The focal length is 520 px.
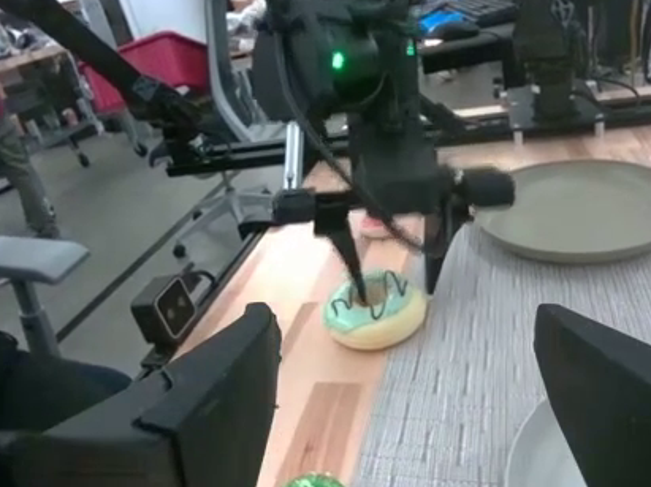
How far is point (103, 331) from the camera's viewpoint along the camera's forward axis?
2100mm

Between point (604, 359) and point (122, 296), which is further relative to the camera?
point (122, 296)

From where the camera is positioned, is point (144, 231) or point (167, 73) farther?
point (144, 231)

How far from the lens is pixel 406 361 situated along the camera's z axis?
15.02 inches

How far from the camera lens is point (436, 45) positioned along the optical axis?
1.119 meters

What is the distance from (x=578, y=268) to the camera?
42.8 cm

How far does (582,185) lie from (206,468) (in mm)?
557

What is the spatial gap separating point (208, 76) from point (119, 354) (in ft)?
3.813

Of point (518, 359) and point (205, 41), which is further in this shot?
point (205, 41)

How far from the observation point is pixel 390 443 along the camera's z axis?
0.322m

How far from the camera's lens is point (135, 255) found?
264.9cm

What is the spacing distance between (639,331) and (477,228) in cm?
20.0

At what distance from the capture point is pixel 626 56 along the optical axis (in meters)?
1.483

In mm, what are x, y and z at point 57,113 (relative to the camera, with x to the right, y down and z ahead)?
(-1883, -925, 3726)

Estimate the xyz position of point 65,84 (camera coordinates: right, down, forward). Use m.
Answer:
(-1.773, -1.093, 3.607)

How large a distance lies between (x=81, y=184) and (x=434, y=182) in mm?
4100

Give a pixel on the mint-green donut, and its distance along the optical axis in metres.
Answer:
(377,312), 0.397 metres

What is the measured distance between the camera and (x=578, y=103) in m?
0.695
